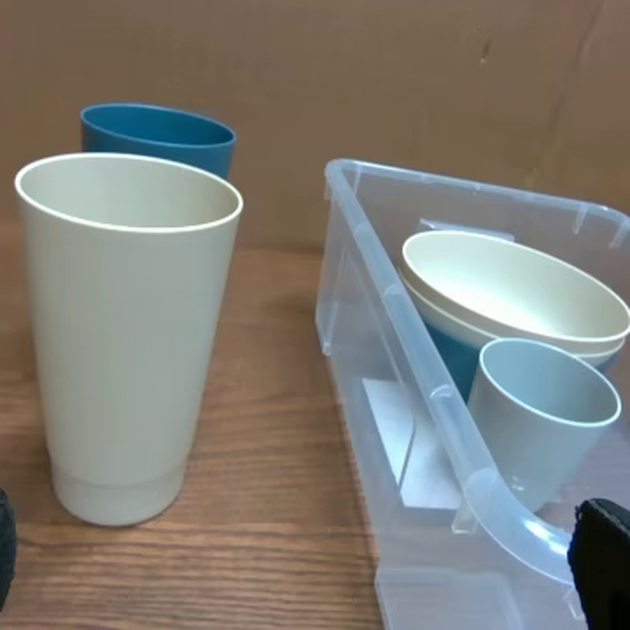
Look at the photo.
### To keep the white bowl near column 496, row 282 in view, which half of the photo should you cover, the left or right?
left

### Would the cream tumbler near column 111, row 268 need a longer hook than the blue cup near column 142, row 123 to pull it in to the camera?
no

### If the cream tumbler is ranked as more distant from the camera than the blue cup, is that ranking wrong or correct?
wrong

### With a left-right mirroring error, which side of the gripper would the blue cup show up on in the camera image, left or right?
right

